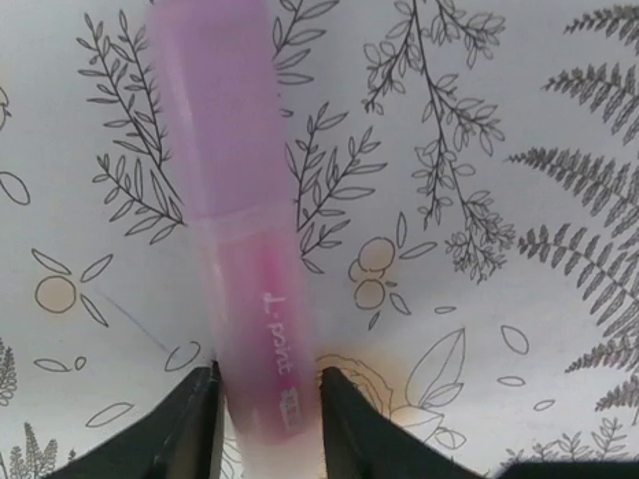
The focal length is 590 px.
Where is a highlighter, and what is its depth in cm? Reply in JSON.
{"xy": [207, 26], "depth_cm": 11.5}
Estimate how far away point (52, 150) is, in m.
0.12
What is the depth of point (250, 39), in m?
0.12
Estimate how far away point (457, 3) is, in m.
0.13
